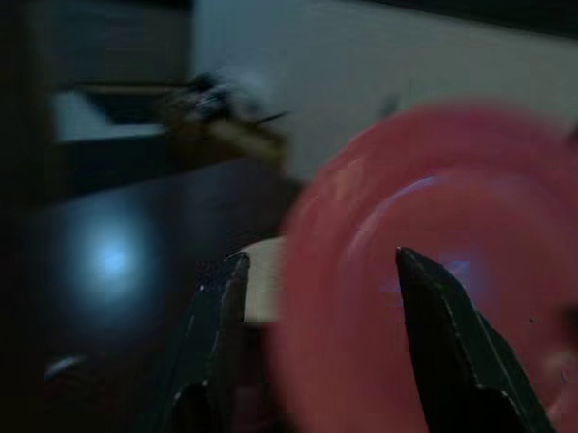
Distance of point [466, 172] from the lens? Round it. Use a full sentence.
The image puts point [466, 172] at a depth of 0.20 m.
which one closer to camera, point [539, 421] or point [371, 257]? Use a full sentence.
Of point [539, 421] and point [371, 257], the lower depth value goes to point [539, 421].
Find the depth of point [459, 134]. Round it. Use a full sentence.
In camera coordinates, point [459, 134] has a depth of 0.20 m.
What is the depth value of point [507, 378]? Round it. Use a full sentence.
Seen from the camera, point [507, 378] lies at a depth of 0.07 m.
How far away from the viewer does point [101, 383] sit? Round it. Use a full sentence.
Point [101, 383] lies at roughly 0.32 m from the camera.
